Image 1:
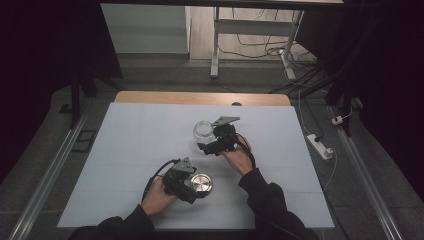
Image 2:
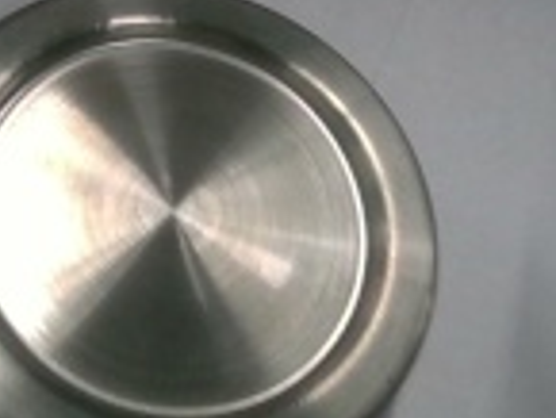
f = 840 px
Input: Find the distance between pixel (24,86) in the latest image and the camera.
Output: The range from the camera to pixel (24,86) in the latest image is 4.3 inches.
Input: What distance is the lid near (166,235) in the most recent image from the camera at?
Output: From the look of it, the lid near (166,235) in the most recent image is 4.2 inches from the camera.
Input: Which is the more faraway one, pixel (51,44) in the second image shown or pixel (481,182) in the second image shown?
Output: Of pixel (51,44) in the second image shown and pixel (481,182) in the second image shown, the camera is farther from pixel (481,182) in the second image shown.
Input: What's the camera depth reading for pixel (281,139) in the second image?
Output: The picture puts pixel (281,139) in the second image at a depth of 4.6 inches.
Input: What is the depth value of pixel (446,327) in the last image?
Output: The z-distance from the camera to pixel (446,327) in the last image is 5.3 inches.
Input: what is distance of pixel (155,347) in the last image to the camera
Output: The distance between the lens and pixel (155,347) in the last image is 4.0 inches.
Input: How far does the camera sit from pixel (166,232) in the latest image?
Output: The estimated depth of pixel (166,232) in the latest image from the camera is 4.2 inches.
